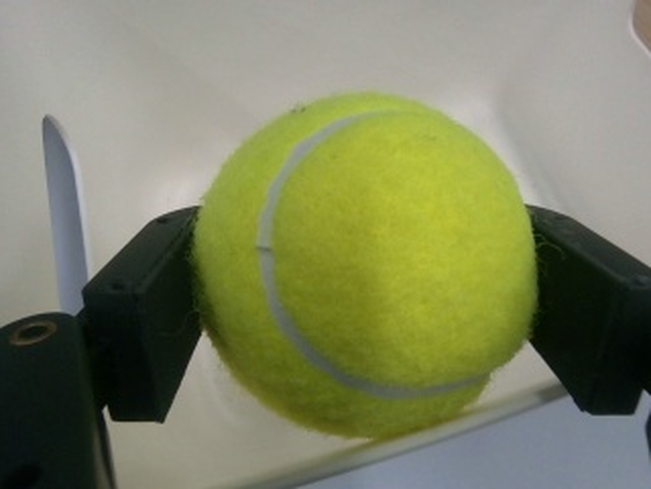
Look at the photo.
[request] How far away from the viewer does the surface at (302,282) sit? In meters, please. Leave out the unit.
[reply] 0.072
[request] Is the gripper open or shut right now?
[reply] Partly open, closed around the ball.
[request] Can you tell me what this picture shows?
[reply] A fuzzy yellow-green tennis ball is held between two black gripper fingers above a pale, whitish container.
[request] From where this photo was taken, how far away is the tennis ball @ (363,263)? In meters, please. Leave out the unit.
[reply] 0.071
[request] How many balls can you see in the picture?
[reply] There is one ball.
